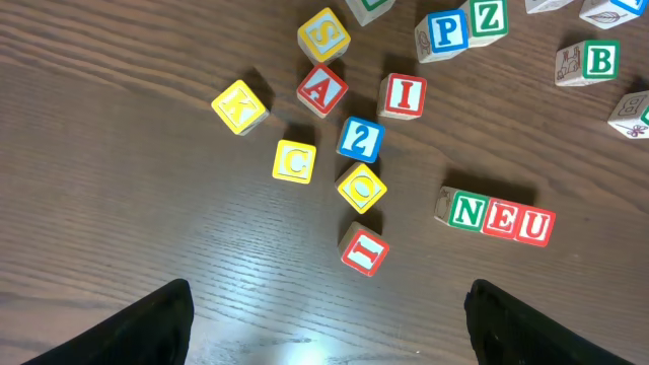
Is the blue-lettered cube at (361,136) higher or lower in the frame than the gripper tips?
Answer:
The blue-lettered cube at (361,136) is higher in the frame.
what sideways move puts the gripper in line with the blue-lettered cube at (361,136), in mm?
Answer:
Close to 27 millimetres right.
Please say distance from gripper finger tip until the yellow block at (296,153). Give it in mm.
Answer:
Approximately 167 millimetres.
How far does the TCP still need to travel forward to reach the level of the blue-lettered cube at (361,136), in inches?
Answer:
6.8 inches along the approach axis.
